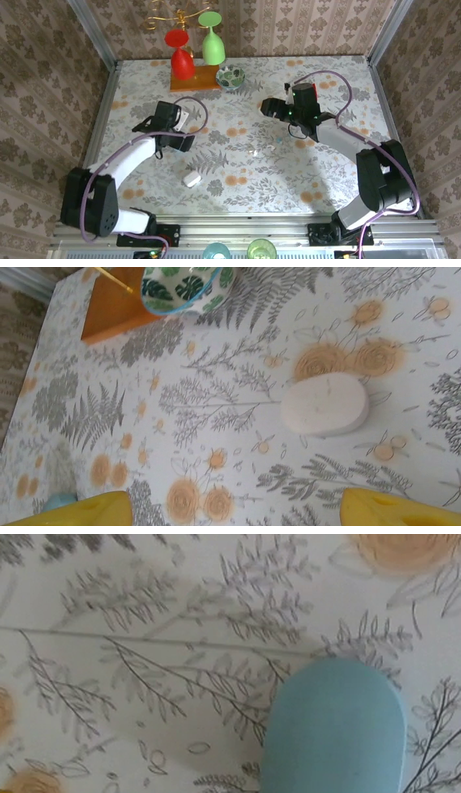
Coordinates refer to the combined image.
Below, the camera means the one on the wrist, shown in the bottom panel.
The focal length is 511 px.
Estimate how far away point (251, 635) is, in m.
0.179
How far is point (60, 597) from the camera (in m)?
0.199
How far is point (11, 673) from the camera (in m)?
0.203
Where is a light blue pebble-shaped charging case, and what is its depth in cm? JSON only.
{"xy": [335, 755], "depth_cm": 14.3}
